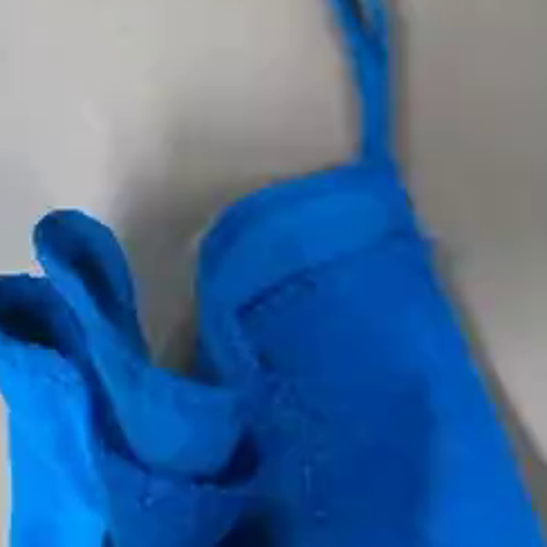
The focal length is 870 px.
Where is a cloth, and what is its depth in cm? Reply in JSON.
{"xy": [335, 427], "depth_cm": 16.8}
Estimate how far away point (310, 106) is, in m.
0.178
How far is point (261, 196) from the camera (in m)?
0.167
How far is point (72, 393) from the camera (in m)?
0.144
